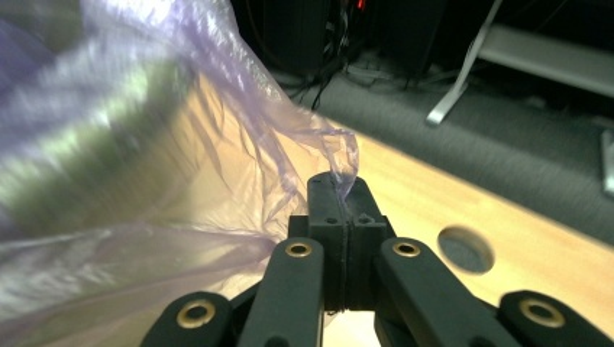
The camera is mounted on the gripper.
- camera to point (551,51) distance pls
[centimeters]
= 143.3
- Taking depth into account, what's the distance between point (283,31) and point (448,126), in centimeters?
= 92.1
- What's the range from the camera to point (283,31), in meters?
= 1.488
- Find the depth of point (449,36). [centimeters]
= 159.9
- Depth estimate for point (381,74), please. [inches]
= 72.4
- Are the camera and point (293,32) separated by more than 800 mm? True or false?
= True
